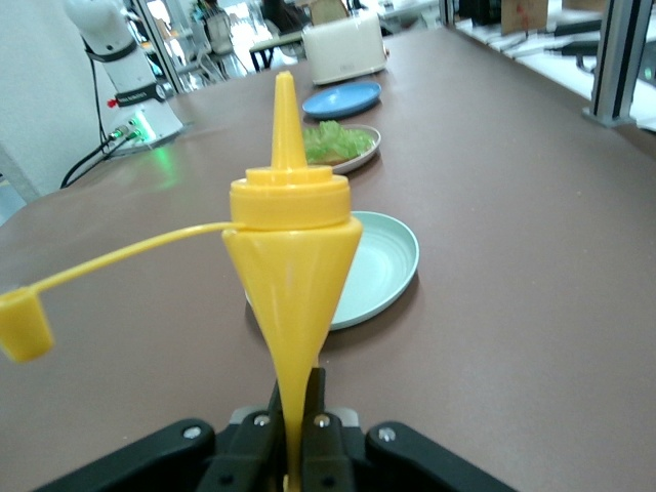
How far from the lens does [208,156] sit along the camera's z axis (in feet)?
3.048

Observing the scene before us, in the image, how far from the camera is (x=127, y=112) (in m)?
1.106

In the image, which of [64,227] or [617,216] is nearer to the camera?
[617,216]

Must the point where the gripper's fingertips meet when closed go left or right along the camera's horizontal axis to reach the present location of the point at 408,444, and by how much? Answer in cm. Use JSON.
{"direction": "right", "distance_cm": 3.2}

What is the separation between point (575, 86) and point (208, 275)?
2.496 ft

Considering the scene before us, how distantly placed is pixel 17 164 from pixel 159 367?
0.950 metres

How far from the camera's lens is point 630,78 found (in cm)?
57.5

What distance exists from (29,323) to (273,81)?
4.890 ft

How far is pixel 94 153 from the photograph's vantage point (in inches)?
42.03

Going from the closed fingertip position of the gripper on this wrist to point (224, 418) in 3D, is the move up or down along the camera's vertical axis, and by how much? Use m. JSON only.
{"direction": "down", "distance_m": 0.087}

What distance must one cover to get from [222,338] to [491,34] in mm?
1315

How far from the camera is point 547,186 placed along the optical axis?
1.673 ft

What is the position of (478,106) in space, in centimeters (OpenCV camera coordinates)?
(29.6, -28.4, 79.1)

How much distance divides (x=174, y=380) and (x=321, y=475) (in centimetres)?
34.5

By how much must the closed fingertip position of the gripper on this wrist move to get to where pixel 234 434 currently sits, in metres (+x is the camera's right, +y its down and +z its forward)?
(-0.018, -0.005, -0.047)

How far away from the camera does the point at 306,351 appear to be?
0.119 meters

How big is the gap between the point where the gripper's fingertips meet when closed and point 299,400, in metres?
0.041

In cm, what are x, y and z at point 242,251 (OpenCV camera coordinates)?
(-2.6, 0.1, 11.6)

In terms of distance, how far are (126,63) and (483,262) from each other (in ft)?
3.541

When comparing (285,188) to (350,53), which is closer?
(285,188)

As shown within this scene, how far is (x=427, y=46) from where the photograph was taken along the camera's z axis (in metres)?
1.352

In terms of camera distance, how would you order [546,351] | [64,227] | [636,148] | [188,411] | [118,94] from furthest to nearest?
[118,94], [64,227], [636,148], [188,411], [546,351]

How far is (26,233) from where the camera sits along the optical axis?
0.805 metres

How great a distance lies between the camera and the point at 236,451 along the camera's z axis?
0.102m

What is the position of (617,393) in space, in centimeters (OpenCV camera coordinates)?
(20.4, 10.3, 27.9)

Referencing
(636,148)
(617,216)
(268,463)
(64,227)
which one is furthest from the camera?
(64,227)

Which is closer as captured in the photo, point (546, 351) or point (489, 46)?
point (546, 351)
